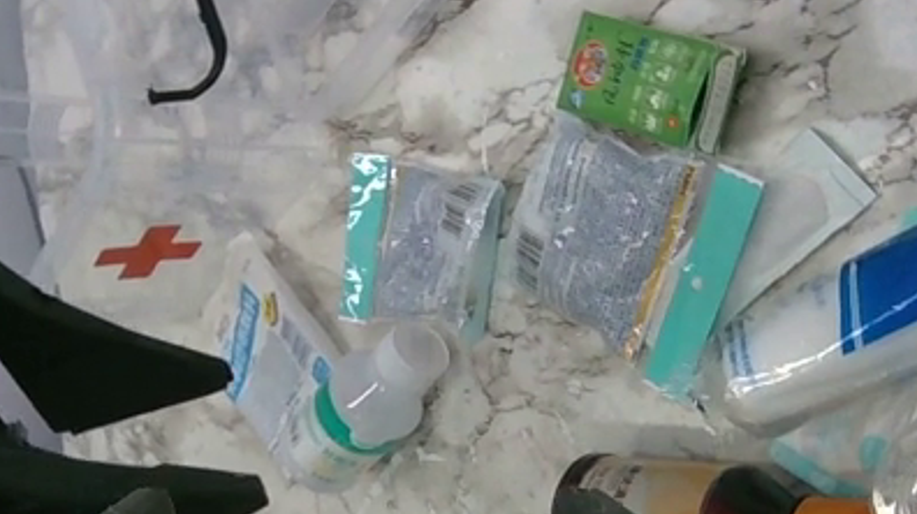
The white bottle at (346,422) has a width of 1.8 in.
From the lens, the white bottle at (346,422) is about 16.0 in away.
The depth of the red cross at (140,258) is 18.3 in.
